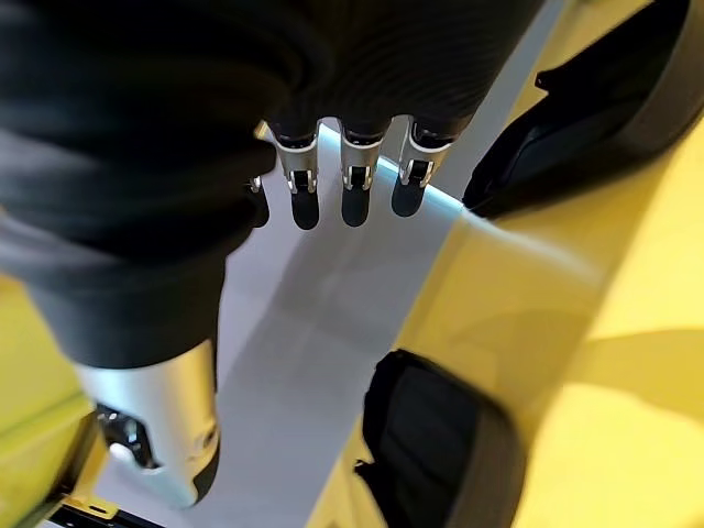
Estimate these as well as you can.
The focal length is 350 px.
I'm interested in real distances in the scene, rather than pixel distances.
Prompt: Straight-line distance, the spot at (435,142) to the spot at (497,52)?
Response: 6.6 cm

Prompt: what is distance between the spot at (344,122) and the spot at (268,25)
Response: 10.2 cm

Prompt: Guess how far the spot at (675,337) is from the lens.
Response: 18.8 cm

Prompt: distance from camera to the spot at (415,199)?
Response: 17.6 cm

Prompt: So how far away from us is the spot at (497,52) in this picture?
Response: 7.3 cm

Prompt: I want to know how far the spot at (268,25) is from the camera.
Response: 4.8 cm

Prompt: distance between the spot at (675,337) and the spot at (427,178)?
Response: 16.3 cm

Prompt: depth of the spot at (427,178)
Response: 17.0 cm

